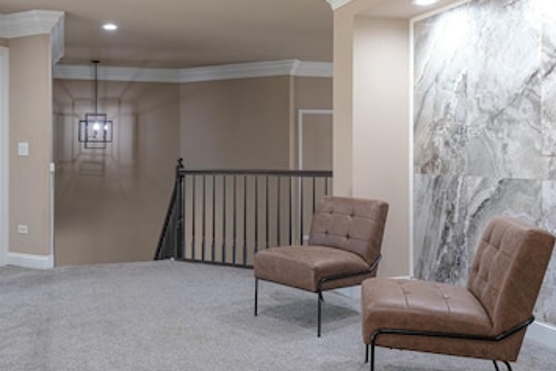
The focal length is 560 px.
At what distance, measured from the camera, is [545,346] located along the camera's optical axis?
11.0ft

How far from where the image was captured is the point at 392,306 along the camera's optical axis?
8.11 feet

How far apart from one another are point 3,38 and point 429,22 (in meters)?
4.02

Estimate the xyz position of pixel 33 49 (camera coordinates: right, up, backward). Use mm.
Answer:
(-2396, 1335, -5287)

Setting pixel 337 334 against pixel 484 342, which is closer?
pixel 484 342

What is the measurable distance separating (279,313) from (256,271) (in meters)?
0.40

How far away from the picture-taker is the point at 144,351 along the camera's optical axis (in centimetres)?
309

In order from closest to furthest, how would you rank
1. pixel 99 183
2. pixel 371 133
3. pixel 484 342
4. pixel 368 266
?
1. pixel 484 342
2. pixel 368 266
3. pixel 371 133
4. pixel 99 183

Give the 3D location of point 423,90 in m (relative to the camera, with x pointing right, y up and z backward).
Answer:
(1.11, 0.74, -4.37)

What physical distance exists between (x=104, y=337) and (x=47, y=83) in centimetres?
299

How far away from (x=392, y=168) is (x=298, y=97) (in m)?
3.81

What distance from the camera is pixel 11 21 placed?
17.2ft

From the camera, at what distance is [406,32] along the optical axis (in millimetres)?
4490

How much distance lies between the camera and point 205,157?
8.50 m

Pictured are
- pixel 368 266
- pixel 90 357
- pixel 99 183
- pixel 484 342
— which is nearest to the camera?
pixel 484 342

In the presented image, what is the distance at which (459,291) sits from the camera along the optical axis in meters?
2.77

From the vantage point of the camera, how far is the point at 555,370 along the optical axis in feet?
9.72

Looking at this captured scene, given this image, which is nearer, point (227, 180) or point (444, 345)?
point (444, 345)

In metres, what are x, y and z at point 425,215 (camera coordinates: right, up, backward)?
(1.12, -0.23, -4.37)

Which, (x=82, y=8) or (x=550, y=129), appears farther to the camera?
(x=82, y=8)

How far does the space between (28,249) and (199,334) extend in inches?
111

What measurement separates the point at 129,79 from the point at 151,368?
6.18 m

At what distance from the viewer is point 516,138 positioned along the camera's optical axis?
3.58 meters
